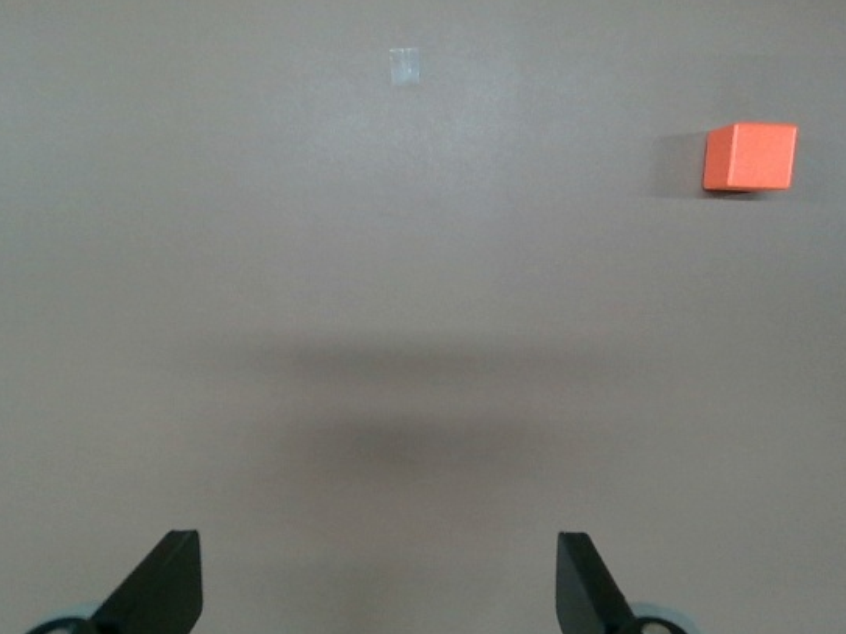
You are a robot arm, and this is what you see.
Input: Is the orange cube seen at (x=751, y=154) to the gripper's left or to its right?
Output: For the orange cube seen at (x=751, y=154), it's right.
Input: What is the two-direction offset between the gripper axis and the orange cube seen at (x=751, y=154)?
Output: Go 0.268m right and 0.161m up.
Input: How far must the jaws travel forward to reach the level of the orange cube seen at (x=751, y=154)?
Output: Around 0.317m to go.
